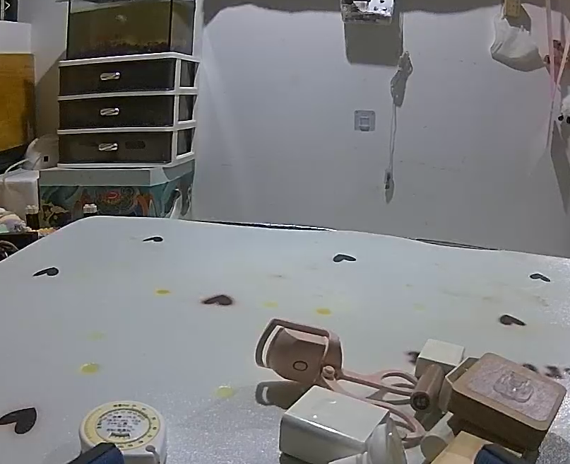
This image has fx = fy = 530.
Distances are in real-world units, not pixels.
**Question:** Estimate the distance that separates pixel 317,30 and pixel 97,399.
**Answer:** 48.2 in.

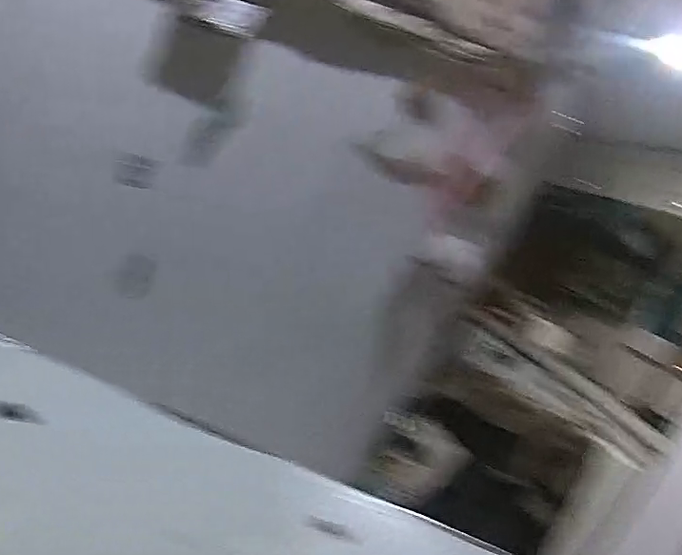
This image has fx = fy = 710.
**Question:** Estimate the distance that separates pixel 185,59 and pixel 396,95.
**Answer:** 14.7 in.

